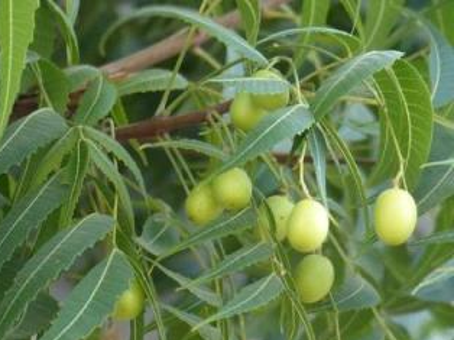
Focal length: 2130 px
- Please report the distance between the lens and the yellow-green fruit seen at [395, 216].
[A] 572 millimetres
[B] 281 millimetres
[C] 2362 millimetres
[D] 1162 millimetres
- A
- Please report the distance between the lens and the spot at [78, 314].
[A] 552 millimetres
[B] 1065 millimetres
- A
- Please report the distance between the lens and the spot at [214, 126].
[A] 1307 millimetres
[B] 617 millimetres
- B
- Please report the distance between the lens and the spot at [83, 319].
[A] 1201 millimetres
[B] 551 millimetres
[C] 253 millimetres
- B
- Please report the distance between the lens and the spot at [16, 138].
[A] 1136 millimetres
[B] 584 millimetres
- B
